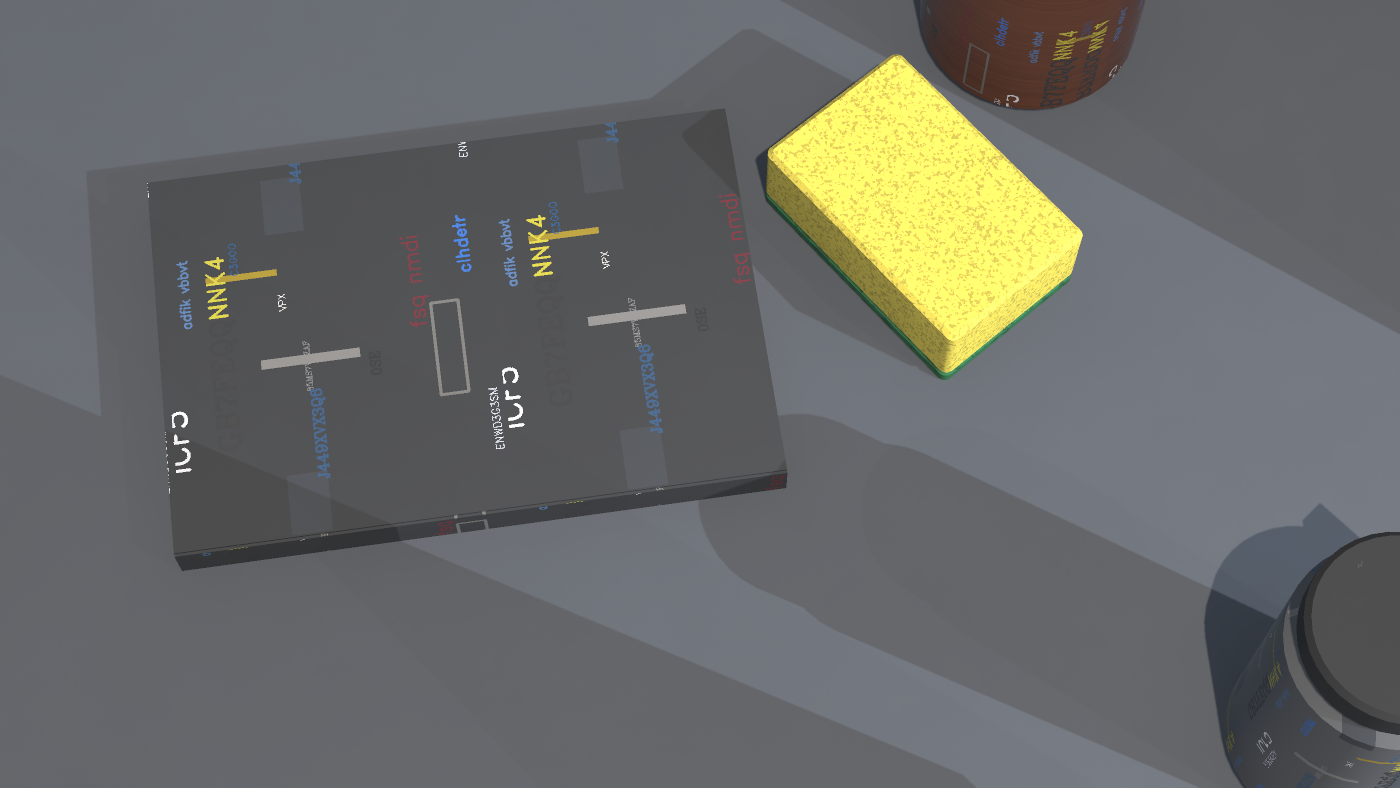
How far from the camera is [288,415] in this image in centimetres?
96.2

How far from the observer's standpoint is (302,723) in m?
0.93

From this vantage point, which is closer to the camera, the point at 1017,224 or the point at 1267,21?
the point at 1017,224

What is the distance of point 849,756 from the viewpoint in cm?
92.8

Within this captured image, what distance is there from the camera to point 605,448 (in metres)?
0.96

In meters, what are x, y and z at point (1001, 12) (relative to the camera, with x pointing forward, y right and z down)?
(0.967, 0.111, -0.140)

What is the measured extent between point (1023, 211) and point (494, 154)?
20.2cm

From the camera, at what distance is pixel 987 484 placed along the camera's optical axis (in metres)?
0.97

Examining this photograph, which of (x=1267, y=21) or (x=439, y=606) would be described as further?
(x=1267, y=21)

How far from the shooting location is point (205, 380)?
968mm

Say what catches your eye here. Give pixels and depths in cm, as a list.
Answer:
- sponge [921,215]: 96.9 cm

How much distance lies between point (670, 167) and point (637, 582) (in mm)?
163

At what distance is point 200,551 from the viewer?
0.94 metres

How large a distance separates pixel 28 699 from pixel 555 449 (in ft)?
0.68

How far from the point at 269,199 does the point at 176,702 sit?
195mm

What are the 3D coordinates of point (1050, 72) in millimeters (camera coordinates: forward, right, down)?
(999, 133, -122)

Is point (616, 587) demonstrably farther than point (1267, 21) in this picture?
No

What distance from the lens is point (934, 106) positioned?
3.239 ft
